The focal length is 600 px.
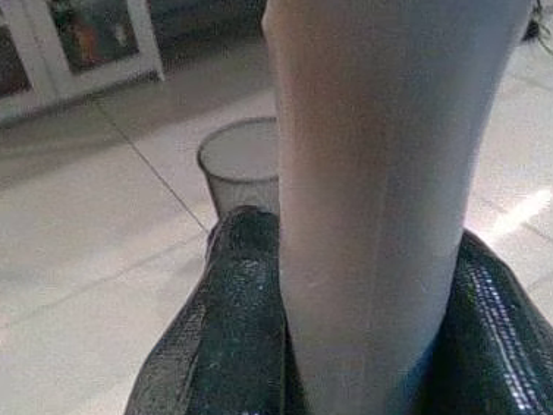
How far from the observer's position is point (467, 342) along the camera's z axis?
64 millimetres

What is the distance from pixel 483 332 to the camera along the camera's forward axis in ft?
0.209

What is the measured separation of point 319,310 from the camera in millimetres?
63

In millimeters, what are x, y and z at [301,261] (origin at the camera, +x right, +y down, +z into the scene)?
(3, 6, 62)

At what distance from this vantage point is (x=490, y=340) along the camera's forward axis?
63mm

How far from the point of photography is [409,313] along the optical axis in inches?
2.46

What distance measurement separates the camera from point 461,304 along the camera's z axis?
68mm

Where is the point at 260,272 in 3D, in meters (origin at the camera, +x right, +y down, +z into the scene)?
(-0.002, 0.007, 0.066)

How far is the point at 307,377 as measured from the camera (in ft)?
0.226

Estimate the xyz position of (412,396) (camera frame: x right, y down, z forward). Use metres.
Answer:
(0.016, 0.023, 0.072)

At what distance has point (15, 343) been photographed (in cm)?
105.4

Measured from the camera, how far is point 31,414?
940mm
